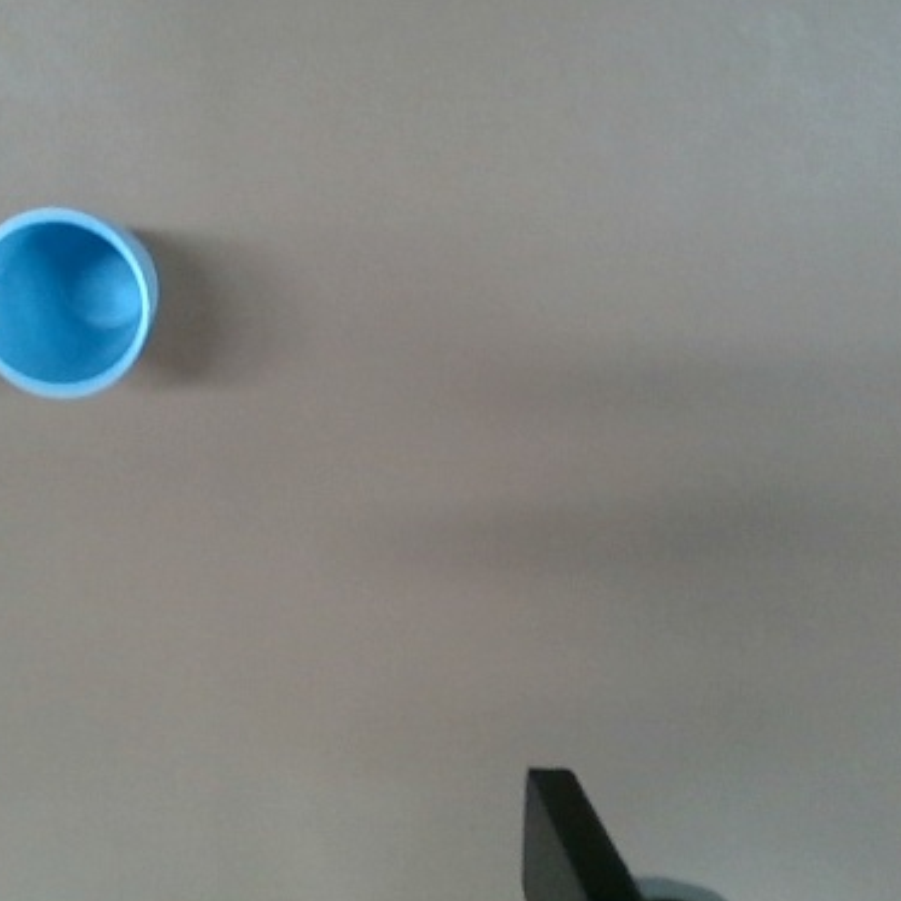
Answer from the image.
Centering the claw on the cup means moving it 124 millimeters left and 109 millimeters up.
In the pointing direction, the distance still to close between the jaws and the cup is 346 millimeters.
